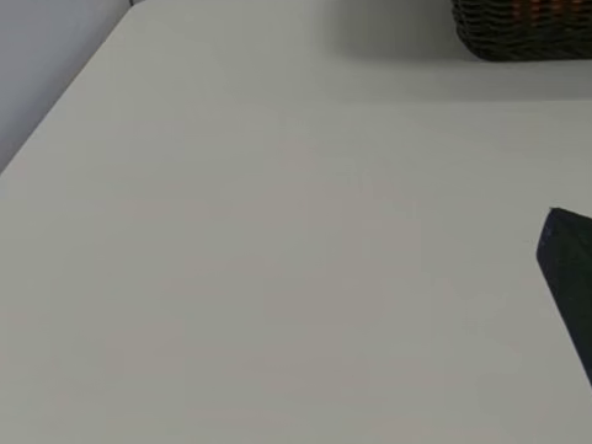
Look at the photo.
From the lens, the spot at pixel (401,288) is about 31.8 centimeters away.
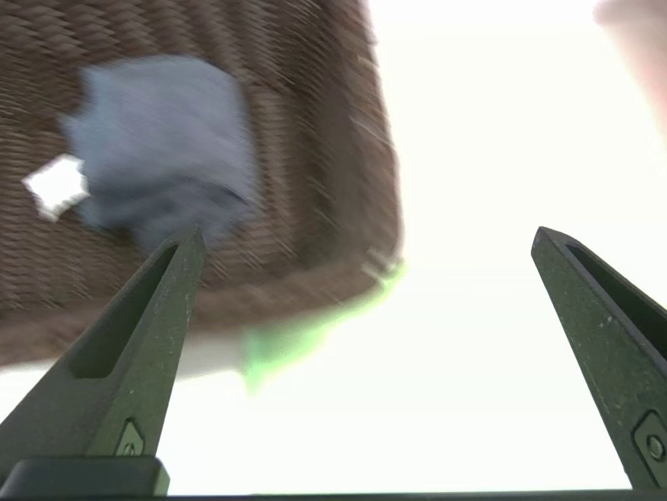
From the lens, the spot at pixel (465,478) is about 24.3 centimeters away.
